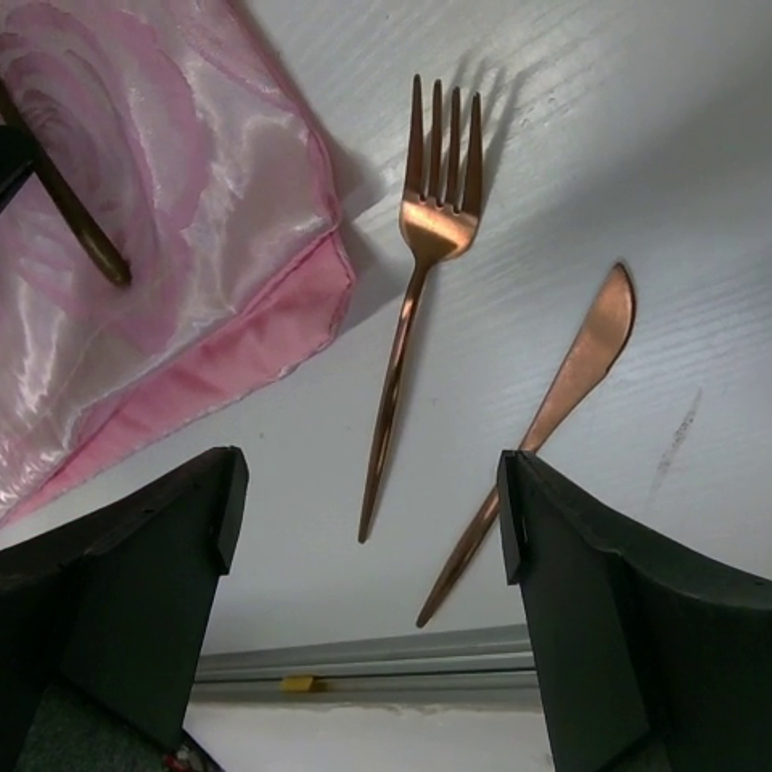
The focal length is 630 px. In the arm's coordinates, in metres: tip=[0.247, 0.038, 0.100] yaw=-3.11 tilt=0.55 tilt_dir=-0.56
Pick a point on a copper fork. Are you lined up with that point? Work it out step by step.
Copper fork: pixel (414, 293)
Going straight down, the gripper lands at: (497, 312)
Offset right in the image ≈ -0.029 m
Offset up in the image ≈ 0.003 m
Image right, in the arm's axes = (cos(yaw), sin(yaw)) = (cos(-3.11), sin(-3.11)) = (-1.000, -0.032)
Image up, in the arm's axes = (-sin(yaw), cos(yaw)) = (0.032, -1.000)
Move = offset right × image right + offset up × image up = -0.029 × (-1.000, -0.032) + 0.003 × (0.032, -1.000) = (0.029, -0.002) m
Goal = tip + move = (0.247, 0.038) + (0.029, -0.002) = (0.276, 0.036) m
Distance to move = √(0.029² + (-0.002)²) = 0.029 m
Lined up (within 0.02 m)? 0.029 ≥ 0.02, so no
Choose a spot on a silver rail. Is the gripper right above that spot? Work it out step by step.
Silver rail: pixel (348, 657)
Going straight down, the gripper lands at: (497, 312)
Offset right in the image ≈ -0.073 m
Offset up in the image ≈ -0.248 m
Image right, in the arm's axes = (cos(yaw), sin(yaw)) = (cos(-3.11), sin(-3.11)) = (-1.000, -0.032)
Image up, in the arm's axes = (-sin(yaw), cos(yaw)) = (0.032, -1.000)
Move = offset right × image right + offset up × image up = -0.073 × (-1.000, -0.032) + (-0.248) × (0.032, -1.000) = (0.065, 0.250) m
Goal = tip + move = (0.247, 0.038) + (0.065, 0.250) = (0.312, 0.288) m
Distance to move = √(0.065² + 0.250²) = 0.258 m
Lined up (within 0.02 m)? 0.258 ≥ 0.02, so no
